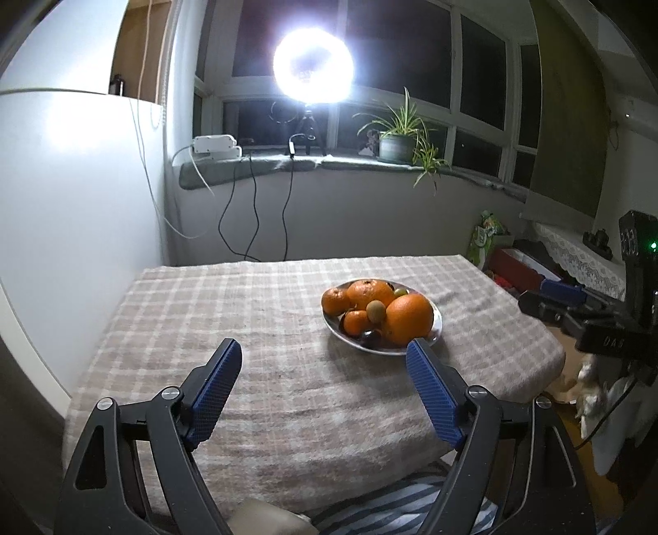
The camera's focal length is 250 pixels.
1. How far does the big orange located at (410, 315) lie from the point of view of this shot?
about 29.8 cm
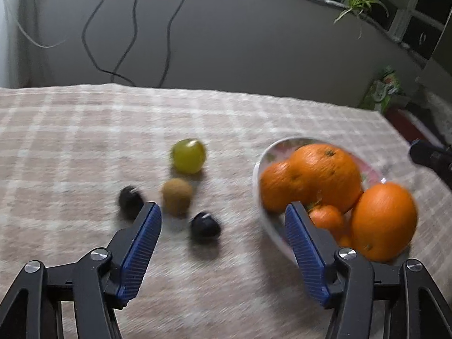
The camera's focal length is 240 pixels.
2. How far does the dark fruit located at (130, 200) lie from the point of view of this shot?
about 16.7 cm
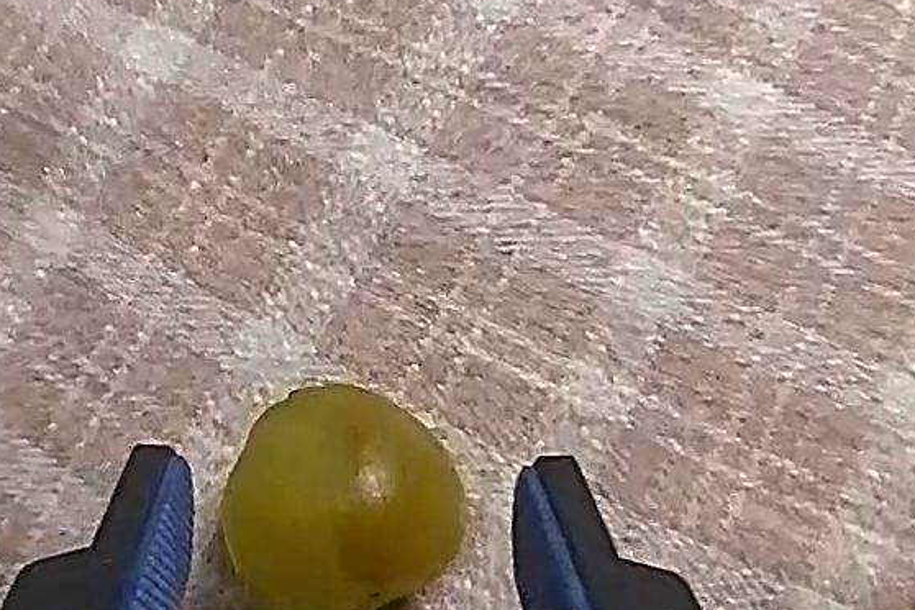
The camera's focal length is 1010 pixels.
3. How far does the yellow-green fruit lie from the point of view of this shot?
about 12.8 cm
